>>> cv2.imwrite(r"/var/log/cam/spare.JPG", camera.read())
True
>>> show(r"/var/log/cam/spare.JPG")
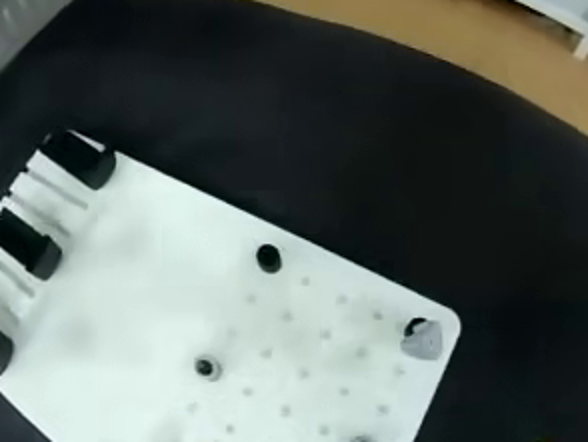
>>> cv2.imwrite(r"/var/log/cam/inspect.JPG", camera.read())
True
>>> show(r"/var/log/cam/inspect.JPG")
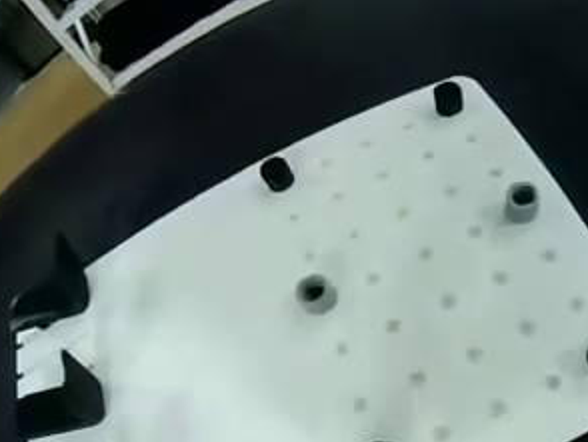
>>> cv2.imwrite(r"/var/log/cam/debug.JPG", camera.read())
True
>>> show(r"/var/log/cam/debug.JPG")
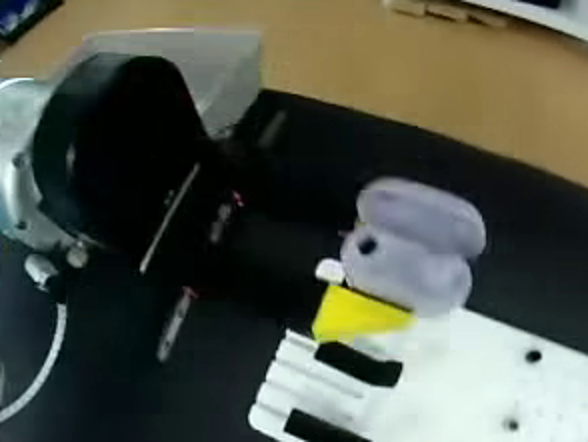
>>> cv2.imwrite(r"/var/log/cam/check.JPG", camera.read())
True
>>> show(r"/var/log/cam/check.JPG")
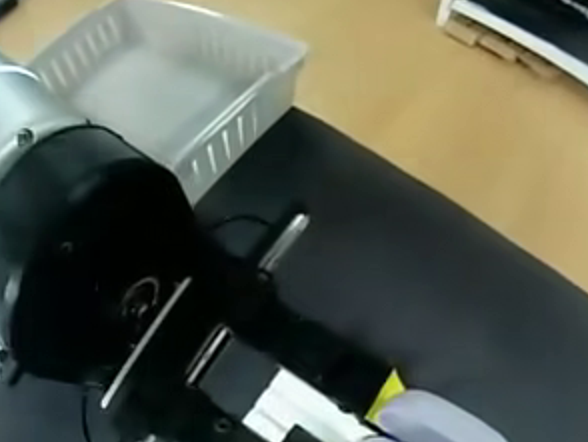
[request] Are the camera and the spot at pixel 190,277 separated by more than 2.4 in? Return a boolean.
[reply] True
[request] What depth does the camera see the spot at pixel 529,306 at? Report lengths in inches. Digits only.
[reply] 13.2
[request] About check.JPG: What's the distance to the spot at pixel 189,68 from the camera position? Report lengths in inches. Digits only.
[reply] 20.7
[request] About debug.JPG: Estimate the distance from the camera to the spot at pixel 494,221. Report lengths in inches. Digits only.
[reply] 14.6
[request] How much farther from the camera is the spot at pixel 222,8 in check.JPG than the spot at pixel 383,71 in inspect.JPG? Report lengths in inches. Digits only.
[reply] 65.9
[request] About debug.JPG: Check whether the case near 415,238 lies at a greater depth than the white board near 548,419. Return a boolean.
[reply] False
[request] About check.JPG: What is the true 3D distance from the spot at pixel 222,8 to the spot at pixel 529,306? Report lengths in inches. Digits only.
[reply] 78.9
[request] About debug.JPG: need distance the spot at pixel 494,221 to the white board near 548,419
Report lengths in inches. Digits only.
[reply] 7.5
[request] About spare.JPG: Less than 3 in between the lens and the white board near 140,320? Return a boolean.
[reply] False
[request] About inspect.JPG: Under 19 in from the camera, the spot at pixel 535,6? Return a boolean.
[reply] True
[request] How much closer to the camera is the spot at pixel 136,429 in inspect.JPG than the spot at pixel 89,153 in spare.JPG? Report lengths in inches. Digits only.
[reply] 3.0
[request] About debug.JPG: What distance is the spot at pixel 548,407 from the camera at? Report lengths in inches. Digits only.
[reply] 10.6
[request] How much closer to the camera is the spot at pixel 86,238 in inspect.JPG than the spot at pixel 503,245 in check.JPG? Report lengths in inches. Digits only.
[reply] 4.9
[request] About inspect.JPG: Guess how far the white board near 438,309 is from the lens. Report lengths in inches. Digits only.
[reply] 5.3
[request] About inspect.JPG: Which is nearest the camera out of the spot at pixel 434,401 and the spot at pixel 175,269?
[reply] spot at pixel 434,401
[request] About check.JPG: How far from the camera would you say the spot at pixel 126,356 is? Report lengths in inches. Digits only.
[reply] 5.2
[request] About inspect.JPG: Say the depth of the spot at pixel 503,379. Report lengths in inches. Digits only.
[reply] 4.5
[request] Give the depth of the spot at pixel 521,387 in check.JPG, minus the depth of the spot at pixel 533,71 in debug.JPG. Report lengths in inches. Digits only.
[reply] -46.8
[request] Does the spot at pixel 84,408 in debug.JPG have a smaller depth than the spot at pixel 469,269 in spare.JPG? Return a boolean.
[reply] False
